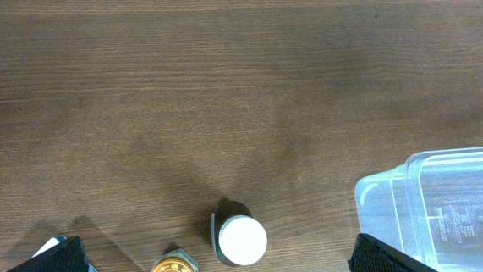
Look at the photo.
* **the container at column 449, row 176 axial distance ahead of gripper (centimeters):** 20
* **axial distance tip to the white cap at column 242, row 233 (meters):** 0.06
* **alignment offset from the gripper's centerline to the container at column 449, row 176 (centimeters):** 26 to the right, 9 down
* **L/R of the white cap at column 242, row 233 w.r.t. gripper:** right
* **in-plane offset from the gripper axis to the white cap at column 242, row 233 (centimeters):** 1 to the right, 5 down
